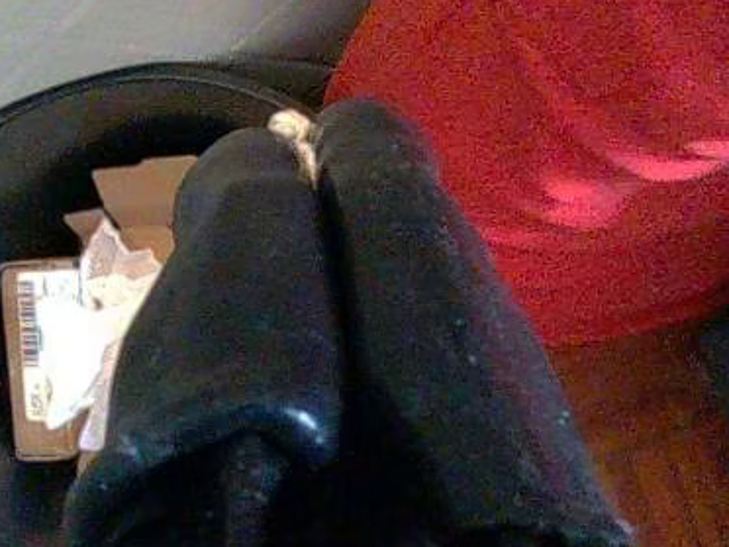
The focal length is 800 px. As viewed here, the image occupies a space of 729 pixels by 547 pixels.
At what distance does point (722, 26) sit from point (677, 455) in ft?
2.043

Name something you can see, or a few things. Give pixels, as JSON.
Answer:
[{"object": "pale scrap", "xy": [292, 130]}]

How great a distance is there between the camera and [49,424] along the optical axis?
510 millimetres

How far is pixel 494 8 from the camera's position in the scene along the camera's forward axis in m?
0.249

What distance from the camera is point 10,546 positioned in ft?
1.398

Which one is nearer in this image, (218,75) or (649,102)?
(649,102)

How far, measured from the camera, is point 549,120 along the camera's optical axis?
0.268 m

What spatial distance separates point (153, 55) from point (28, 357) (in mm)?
235

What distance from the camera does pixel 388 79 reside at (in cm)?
32.2

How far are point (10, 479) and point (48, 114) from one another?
0.234 metres

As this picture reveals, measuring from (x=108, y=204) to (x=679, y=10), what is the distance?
14.96 inches

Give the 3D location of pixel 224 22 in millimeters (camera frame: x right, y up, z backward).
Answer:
(-67, 120, -375)

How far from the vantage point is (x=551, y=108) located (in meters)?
0.263

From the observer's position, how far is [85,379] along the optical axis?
52.1 centimetres

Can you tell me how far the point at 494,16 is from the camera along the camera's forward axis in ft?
0.825

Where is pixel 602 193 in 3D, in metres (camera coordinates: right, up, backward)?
(0.088, 0.030, -0.305)
